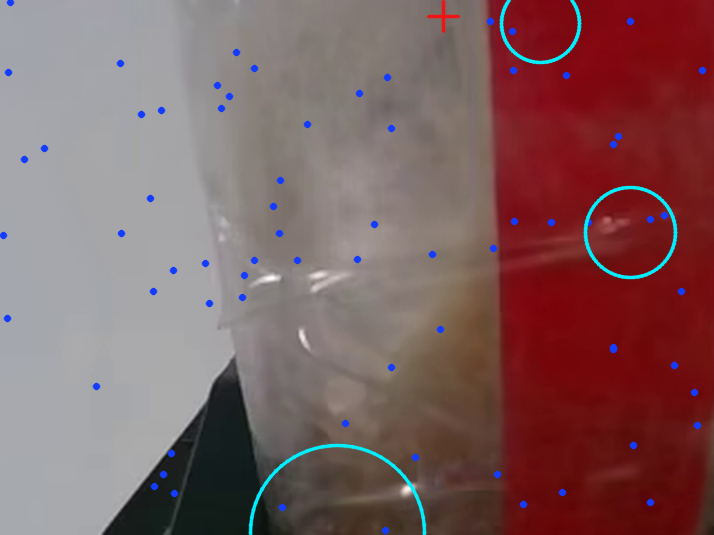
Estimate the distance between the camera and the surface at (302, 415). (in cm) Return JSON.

{"estimate_cm": 6.5}

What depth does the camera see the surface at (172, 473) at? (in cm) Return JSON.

{"estimate_cm": 7.0}

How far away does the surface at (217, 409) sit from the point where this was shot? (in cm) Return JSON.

{"estimate_cm": 7.5}

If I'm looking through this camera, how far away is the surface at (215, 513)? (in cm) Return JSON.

{"estimate_cm": 6.6}

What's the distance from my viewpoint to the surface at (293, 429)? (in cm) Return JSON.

{"estimate_cm": 6.5}

